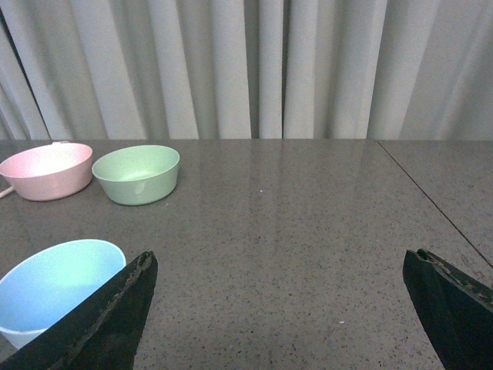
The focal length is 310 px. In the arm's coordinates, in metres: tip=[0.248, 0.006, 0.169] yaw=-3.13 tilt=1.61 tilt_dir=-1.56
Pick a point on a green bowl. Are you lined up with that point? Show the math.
Green bowl: pixel (129, 173)
Going straight down, the gripper lands: below the image
Error right in the image ~ -0.199 m
Error up in the image ~ 0.354 m
Image right, in the arm's axes = (cos(yaw), sin(yaw)) = (cos(-3.13), sin(-3.13)) = (-1.000, -0.012)
Image up, in the arm's axes = (-sin(yaw), cos(yaw)) = (0.012, -1.000)
Move = error right * image right + error up * image up = -0.199 * (-1.000, -0.012) + 0.354 * (0.012, -1.000) = (0.203, -0.352) m
Target = tip + move = (0.248, 0.006) + (0.203, -0.352) = (0.451, -0.346) m
Distance to move = sqrt(0.203**2 + (-0.352)**2) = 0.406 m
Lined up (within 0.02 m)? 0.406 >= 0.02, so no
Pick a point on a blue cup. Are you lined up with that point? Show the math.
Blue cup: pixel (50, 283)
Going straight down, the gripper lands: below the image
Error right in the image ~ -0.156 m
Error up in the image ~ 0.087 m
Image right, in the arm's axes = (cos(yaw), sin(yaw)) = (cos(-3.13), sin(-3.13)) = (-1.000, -0.012)
Image up, in the arm's axes = (-sin(yaw), cos(yaw)) = (0.012, -1.000)
Move = error right * image right + error up * image up = -0.156 * (-1.000, -0.012) + 0.087 * (0.012, -1.000) = (0.157, -0.085) m
Target = tip + move = (0.248, 0.006) + (0.157, -0.085) = (0.405, -0.079) m
Distance to move = sqrt(0.157**2 + (-0.085)**2) = 0.179 m
Lined up (within 0.02 m)? 0.179 >= 0.02, so no
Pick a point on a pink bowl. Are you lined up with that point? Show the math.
Pink bowl: pixel (50, 176)
Going straight down, the gripper lands: below the image
Error right in the image ~ -0.273 m
Error up in the image ~ 0.283 m
Image right, in the arm's axes = (cos(yaw), sin(yaw)) = (cos(-3.13), sin(-3.13)) = (-1.000, -0.012)
Image up, in the arm's axes = (-sin(yaw), cos(yaw)) = (0.012, -1.000)
Move = error right * image right + error up * image up = -0.273 * (-1.000, -0.012) + 0.283 * (0.012, -1.000) = (0.276, -0.280) m
Target = tip + move = (0.248, 0.006) + (0.276, -0.280) = (0.524, -0.274) m
Distance to move = sqrt(0.276**2 + (-0.280)**2) = 0.393 m
Lined up (within 0.02 m)? 0.393 >= 0.02, so no
